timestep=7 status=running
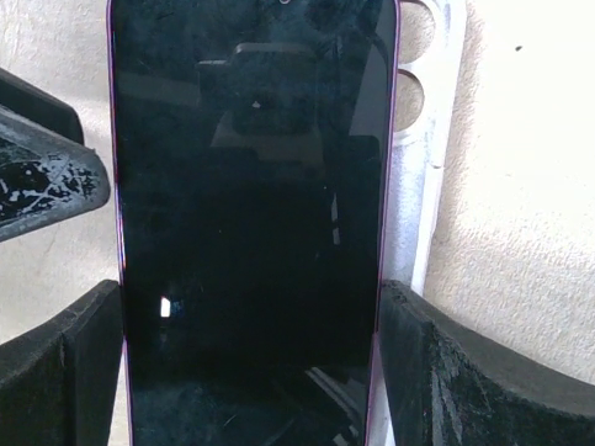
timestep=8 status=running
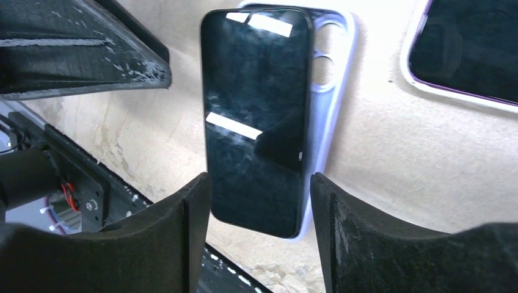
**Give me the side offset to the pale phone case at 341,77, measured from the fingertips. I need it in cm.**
4.6 right

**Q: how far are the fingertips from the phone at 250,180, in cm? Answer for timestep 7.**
3.2

